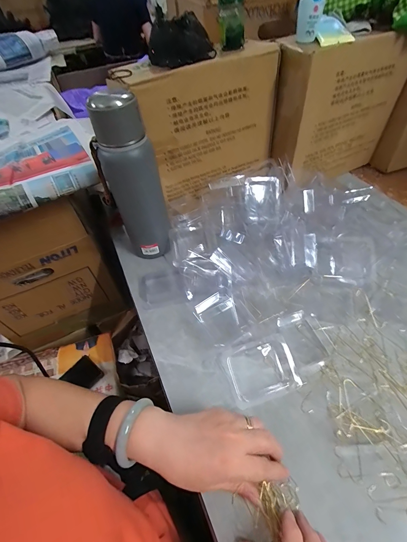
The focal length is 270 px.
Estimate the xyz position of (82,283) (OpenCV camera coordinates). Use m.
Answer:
(-0.317, 0.032, 0.700)

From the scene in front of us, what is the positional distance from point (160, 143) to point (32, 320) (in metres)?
0.578

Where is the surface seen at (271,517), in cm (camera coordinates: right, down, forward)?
(7.0, 25.4, 27.4)

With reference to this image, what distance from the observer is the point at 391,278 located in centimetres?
45.1

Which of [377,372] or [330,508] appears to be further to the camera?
[377,372]

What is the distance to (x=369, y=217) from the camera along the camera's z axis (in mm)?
531

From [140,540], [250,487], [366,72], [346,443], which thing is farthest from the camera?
[366,72]

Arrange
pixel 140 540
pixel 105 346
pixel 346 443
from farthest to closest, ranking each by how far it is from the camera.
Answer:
1. pixel 105 346
2. pixel 346 443
3. pixel 140 540

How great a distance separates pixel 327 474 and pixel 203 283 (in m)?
0.300

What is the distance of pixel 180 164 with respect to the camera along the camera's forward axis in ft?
1.713

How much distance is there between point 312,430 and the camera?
32.7cm

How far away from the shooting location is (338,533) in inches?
10.53

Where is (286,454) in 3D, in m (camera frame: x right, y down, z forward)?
(0.098, 0.216, 0.314)

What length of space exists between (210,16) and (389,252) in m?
0.626

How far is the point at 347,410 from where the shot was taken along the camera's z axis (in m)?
0.333

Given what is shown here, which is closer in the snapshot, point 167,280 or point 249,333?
point 249,333

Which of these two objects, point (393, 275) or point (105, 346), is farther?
point (105, 346)

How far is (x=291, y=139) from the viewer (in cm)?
54.6

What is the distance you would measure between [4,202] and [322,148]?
24.12 inches

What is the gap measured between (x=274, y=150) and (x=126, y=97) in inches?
14.34

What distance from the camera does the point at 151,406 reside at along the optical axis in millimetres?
304

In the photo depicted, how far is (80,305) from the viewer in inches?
29.76

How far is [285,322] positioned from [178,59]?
45.6 cm
